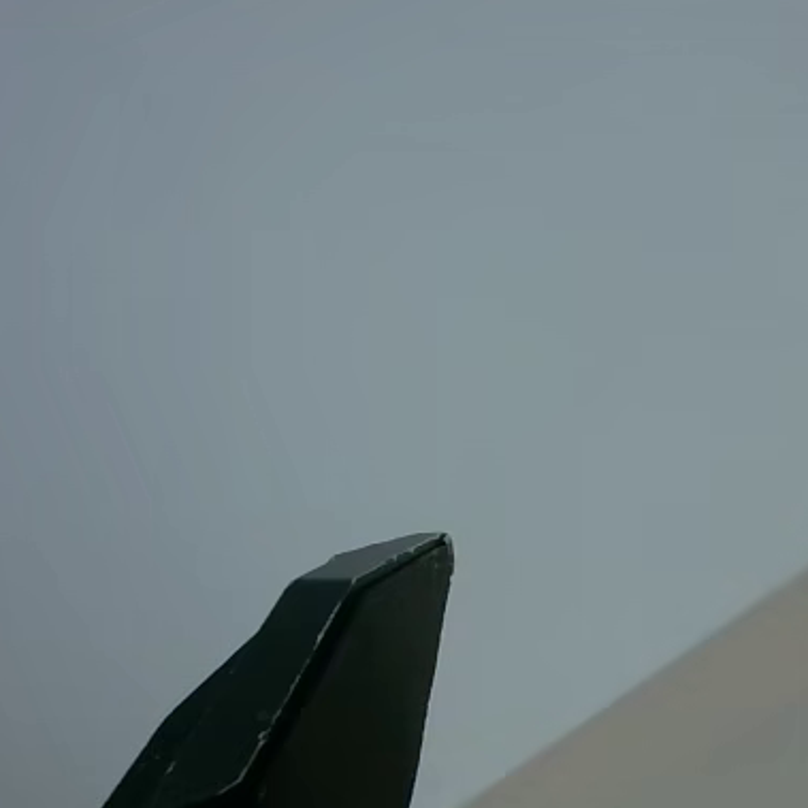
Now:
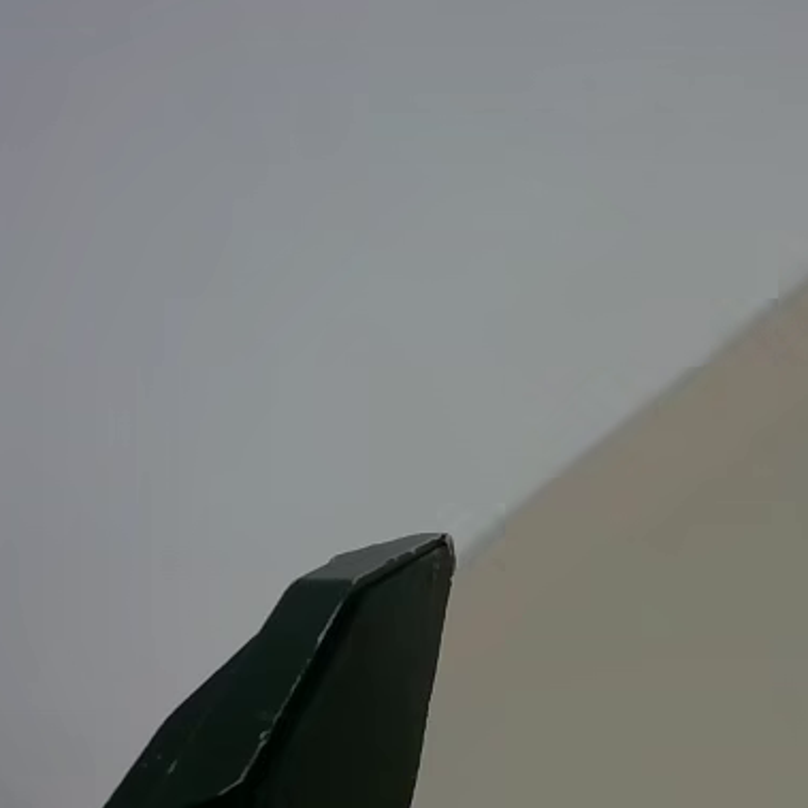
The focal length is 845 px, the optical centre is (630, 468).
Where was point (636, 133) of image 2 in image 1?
out of view
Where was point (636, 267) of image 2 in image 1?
out of view
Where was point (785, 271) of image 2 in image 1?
out of view
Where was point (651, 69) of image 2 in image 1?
out of view
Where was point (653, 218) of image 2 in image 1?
out of view
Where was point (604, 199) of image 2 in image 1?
out of view
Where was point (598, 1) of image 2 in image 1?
out of view
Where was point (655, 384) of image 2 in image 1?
out of view
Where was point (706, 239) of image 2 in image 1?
out of view
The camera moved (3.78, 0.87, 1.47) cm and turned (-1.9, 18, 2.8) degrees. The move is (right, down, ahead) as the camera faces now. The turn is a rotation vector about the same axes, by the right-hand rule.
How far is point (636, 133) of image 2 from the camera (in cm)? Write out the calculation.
Match in image 1: out of view, so can't triangulate
Estimated depth ≈ 57.0 cm
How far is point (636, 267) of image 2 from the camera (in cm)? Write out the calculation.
Match in image 1: out of view, so can't triangulate
Estimated depth ≈ 60.6 cm
